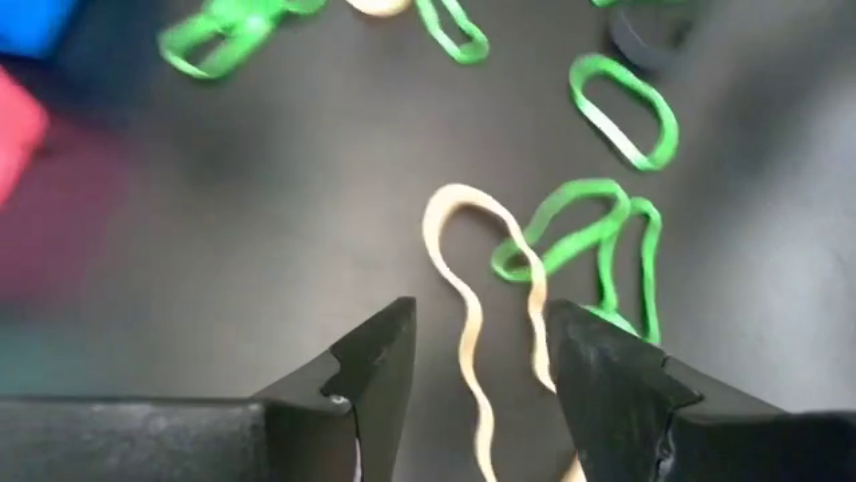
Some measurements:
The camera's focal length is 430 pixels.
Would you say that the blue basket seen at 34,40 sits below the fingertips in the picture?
No.

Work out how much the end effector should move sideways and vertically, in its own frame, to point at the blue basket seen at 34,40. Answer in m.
It's 0.243m left and 0.082m up.

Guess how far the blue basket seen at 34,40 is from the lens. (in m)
0.250m, roughly.

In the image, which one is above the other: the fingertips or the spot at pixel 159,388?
The fingertips appear above the spot at pixel 159,388 in the image.

